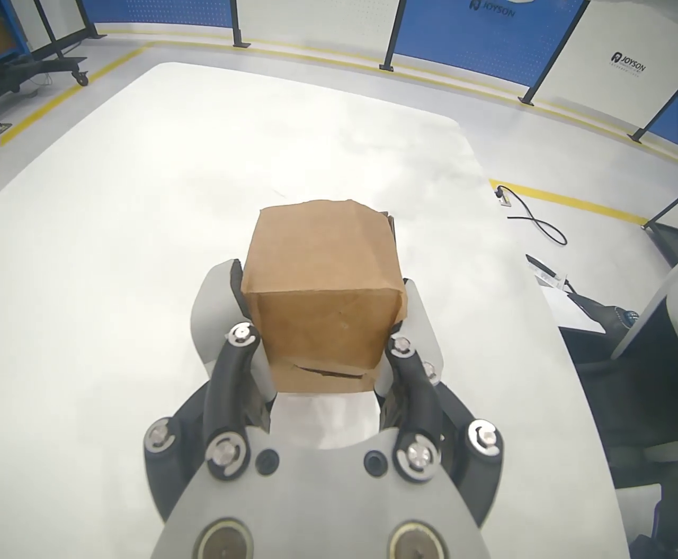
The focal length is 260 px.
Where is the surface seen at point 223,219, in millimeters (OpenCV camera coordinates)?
(-103, -66, 258)

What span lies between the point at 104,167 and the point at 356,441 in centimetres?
37.9

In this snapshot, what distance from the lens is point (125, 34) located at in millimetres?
2235

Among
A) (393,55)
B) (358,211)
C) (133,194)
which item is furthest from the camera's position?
(393,55)

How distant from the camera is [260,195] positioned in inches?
11.23

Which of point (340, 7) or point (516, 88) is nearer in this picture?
point (340, 7)

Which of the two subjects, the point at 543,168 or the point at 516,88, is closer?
the point at 543,168

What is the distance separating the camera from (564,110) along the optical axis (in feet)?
7.859

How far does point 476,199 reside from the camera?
0.350 metres

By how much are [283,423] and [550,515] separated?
0.191m

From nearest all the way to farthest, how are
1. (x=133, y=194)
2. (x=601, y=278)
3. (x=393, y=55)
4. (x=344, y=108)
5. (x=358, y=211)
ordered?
(x=358, y=211)
(x=133, y=194)
(x=344, y=108)
(x=601, y=278)
(x=393, y=55)

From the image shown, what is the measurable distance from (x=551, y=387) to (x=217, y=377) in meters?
0.272

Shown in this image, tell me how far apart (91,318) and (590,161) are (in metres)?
3.025

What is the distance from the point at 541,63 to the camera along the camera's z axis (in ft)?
6.883

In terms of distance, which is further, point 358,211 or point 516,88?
point 516,88

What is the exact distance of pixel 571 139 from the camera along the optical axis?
2.031 meters

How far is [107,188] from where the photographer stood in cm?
25.9

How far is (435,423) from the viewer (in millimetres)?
66

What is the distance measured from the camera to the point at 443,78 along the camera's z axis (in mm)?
2372

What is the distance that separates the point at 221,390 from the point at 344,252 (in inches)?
2.81

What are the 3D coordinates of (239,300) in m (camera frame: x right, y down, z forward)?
(-0.033, 0.006, 0.099)

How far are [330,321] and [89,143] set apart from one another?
402 millimetres

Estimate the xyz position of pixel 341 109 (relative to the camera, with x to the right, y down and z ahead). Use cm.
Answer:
(3.2, -30.8, 43.7)
